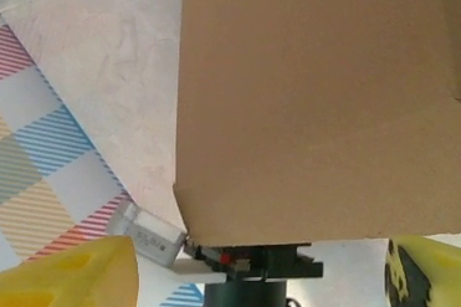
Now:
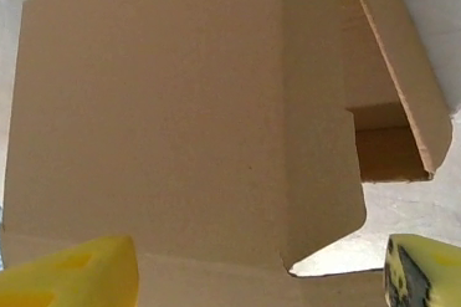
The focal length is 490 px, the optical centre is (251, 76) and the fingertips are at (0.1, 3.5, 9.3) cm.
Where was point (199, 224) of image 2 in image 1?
[361, 97]
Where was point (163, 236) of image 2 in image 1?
[330, 121]
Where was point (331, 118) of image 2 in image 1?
out of view
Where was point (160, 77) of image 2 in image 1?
out of view
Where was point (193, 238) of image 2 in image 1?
[356, 112]
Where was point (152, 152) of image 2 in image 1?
[310, 56]
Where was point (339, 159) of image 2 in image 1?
out of view
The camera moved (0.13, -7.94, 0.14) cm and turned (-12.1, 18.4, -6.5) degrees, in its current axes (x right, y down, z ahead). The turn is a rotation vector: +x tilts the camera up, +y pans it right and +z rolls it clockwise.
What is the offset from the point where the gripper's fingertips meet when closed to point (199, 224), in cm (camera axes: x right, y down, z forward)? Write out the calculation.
Same point in image 1: (361, 97)
Lens distortion: small
With the camera's turn undone = (361, 97) rotated by (12.1, -18.4, 6.5) degrees = (205, -4)
Disparity in y = -4 - 224 = -228 px
Pixels from centre = -4 - 76 = -80 px
Depth = (focal length * move down - pixels from centre * move ahead) / disparity = (490 * (-7.94) - (-80) * 0.14) / (-228) = (-3890.6 - (-11.2)) / (-228) = -3879.4 / (-228) = 17.0 cm
Right of the camera = (x - centre x) * depth / focal length = (199 - 251) * 17.0 / 490 = -1.8 cm
Down from the camera = (y - centre y) * depth / focal length = (224 - 76) * 17.0 / 490 = 5.1 cm
From the fingertips = (right, down, depth) - fingertips = (-1.8, 5.1, 17.0) - (0.1, 3.5, 9.3) = (-1.9, 1.6, 7.7) cm
Between the fingers? no
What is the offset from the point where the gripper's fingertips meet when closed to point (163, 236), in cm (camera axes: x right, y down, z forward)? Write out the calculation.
Same point in image 1: (330, 121)
Lens distortion: small
With the camera's turn undone = (330, 121) rotated by (12.1, -18.4, 6.5) degrees = (171, 16)
Disparity in y = 16 - 236 = -220 px
Pixels from centre = 16 - 76 = -60 px
Depth = (focal length * move down - pixels from centre * move ahead) / disparity = (490 * (-7.94) - (-60) * 0.14) / (-220) = (-3890.6 - (-8.4)) / (-220) = -3882.2 / (-220) = 17.6 cm
Right of the camera = (x - centre x) * depth / focal length = (163 - 251) * 17.6 / 490 = -3.2 cm
Down from the camera = (y - centre y) * depth / focal length = (236 - 76) * 17.6 / 490 = 5.7 cm
From the fingertips = (right, down, depth) - fingertips = (-3.2, 5.7, 17.6) - (0.1, 3.5, 9.3) = (-3.3, 2.2, 8.3) cm
Between the fingers? no
